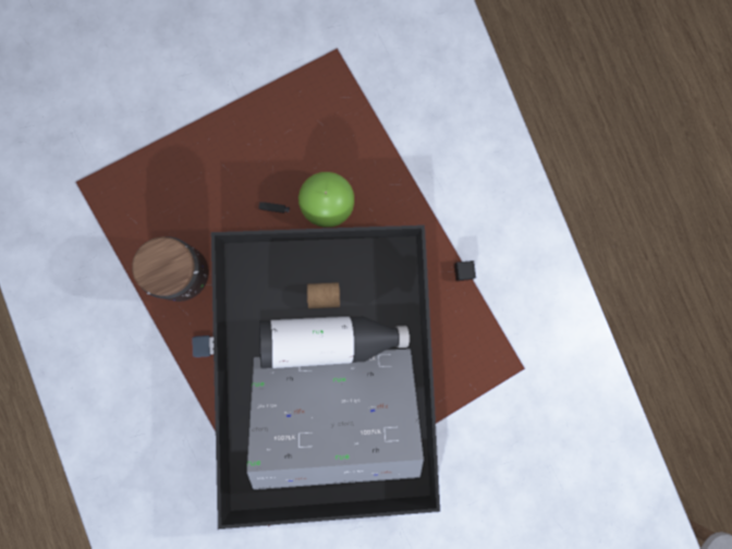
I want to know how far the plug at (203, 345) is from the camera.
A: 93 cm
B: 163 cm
A: 93 cm
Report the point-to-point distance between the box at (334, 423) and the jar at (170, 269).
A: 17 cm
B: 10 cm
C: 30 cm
C: 30 cm
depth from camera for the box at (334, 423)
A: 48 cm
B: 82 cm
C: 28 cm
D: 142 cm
B: 82 cm
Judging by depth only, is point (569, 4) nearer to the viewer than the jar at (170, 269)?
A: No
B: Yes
A: No
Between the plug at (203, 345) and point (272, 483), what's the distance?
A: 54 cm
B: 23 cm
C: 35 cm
B: 23 cm
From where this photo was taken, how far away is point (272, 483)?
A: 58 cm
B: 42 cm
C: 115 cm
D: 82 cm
D: 82 cm
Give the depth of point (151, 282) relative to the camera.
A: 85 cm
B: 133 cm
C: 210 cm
A: 85 cm
